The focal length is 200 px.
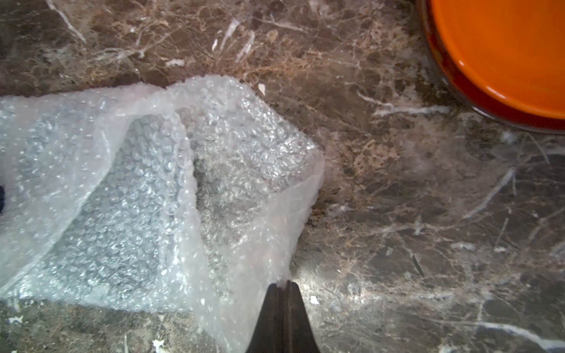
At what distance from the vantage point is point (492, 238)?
0.134 metres

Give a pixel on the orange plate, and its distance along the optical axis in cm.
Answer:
(504, 61), 11.7 cm

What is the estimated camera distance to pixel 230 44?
0.495 ft

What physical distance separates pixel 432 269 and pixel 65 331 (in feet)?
1.070

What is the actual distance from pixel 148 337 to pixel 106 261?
9.0 cm

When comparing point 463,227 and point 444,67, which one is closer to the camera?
point 444,67

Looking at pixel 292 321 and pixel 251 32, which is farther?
pixel 251 32

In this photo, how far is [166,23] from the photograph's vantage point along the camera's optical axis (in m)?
0.157

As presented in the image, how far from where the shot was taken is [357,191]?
0.144 m

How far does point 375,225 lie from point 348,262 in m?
0.032

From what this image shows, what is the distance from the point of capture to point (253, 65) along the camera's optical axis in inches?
5.87

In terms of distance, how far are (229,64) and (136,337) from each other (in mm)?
234

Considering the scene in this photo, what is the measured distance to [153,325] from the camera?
174 mm

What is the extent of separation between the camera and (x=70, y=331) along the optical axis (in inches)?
7.41

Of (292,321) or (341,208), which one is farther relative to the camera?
(341,208)

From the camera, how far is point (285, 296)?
8.6cm

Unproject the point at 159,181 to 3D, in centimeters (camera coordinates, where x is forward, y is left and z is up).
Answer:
(13.1, 7.9, 0.0)

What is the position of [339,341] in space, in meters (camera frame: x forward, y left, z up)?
(0.152, -0.046, -0.115)
